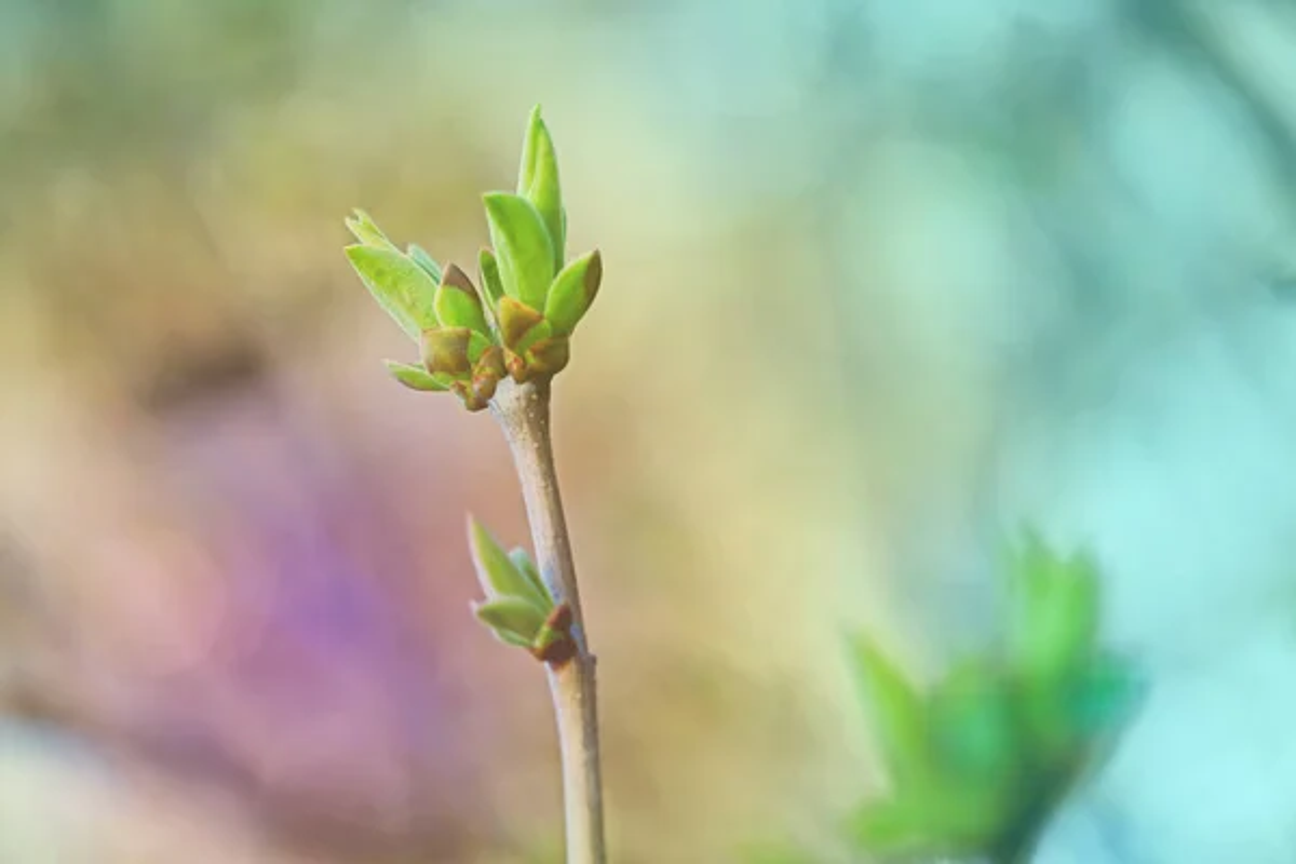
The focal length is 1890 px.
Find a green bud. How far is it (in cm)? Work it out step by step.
Location: (543, 182)
Edges: (532, 109), (560, 266)
Span in pixels = √((560 - 532)² + (266 - 109)²) = 159 px
Actual span ≈ 1.7 cm
Distance = focal length × actual span / span in pixels = 1890 × 1.7 / 159 = 20.2 cm
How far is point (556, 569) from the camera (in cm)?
19.6
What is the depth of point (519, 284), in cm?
19.5
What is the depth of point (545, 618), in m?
0.192
